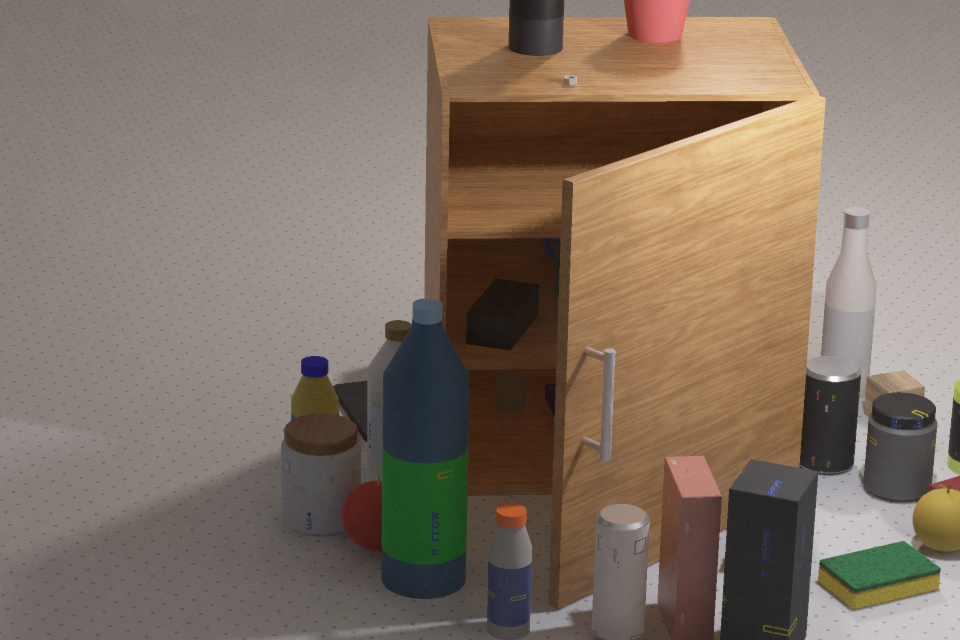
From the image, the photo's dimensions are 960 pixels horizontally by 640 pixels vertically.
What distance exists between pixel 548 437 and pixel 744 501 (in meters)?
0.551

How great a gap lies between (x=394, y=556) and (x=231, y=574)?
0.589 feet

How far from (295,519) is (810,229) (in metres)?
0.633

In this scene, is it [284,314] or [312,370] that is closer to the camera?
[312,370]

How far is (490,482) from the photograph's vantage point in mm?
3137

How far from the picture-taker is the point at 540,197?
122.07 inches

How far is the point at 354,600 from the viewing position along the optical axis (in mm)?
2895

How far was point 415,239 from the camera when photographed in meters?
3.838

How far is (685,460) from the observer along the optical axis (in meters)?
2.830

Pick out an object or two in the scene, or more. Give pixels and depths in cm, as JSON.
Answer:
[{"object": "bottle", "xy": [425, 461], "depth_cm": 283.9}, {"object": "block", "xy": [502, 314], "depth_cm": 308.8}]

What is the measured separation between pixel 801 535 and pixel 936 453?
548 mm

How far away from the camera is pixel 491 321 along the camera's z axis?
10.127 feet

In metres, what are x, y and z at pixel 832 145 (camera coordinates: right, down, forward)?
(0.530, -0.262, 4.230)

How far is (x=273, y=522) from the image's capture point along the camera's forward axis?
3053 millimetres

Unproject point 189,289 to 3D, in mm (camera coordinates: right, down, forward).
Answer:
(-377, -40, 3657)

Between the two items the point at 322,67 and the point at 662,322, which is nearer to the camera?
the point at 662,322

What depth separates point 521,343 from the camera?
10.211ft

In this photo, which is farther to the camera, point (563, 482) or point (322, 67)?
point (322, 67)
